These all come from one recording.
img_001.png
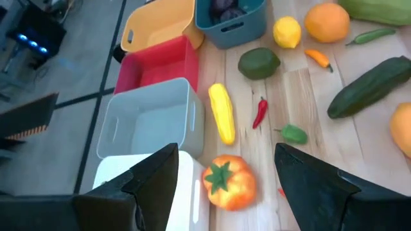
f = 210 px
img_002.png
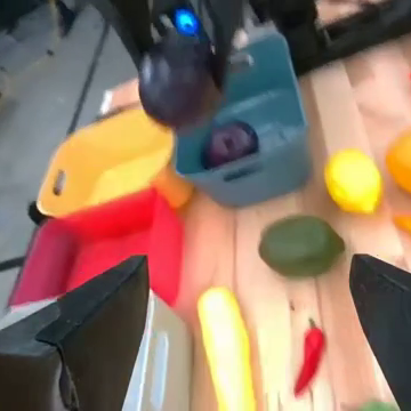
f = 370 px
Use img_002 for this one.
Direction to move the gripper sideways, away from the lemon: left.
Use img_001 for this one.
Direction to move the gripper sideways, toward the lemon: right.
